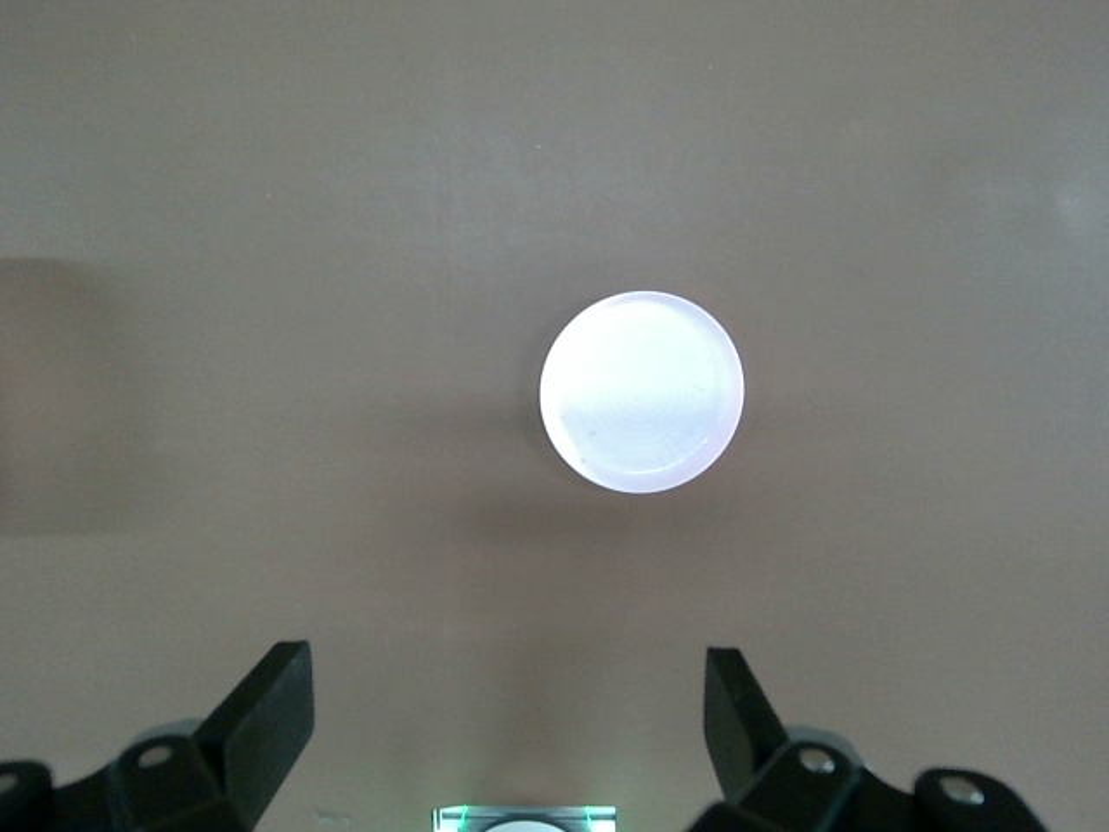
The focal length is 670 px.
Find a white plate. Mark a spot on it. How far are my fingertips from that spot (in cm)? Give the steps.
Where the fingertips would meet: pixel (514, 663), depth ≈ 16.4 cm
White plate: pixel (642, 385), depth ≈ 61.9 cm
Ahead = object depth − fingertip depth = 61.9 − 16.4 = 45.5 cm
Right of the fingertips ≈ 8.7 cm
Down from the fingertips ≈ -9.0 cm
Straight-line distance = √(ahead² + right² + down²) = √(45.5² + 8.7² + (-9.0)²) = 47.2 cm
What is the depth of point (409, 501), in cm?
64.3
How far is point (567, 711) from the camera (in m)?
0.689
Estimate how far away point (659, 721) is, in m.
0.693
